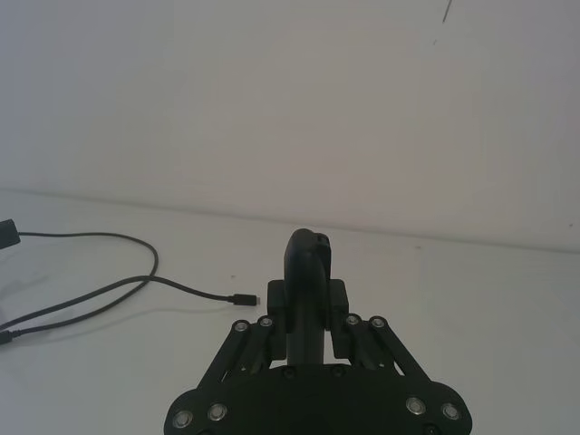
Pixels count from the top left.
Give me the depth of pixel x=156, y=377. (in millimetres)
309
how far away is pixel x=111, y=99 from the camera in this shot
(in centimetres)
55.6
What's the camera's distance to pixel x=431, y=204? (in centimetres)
49.1
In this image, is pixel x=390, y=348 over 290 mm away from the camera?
nope
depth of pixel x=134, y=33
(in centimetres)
48.1
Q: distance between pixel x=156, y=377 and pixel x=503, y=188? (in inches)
17.7
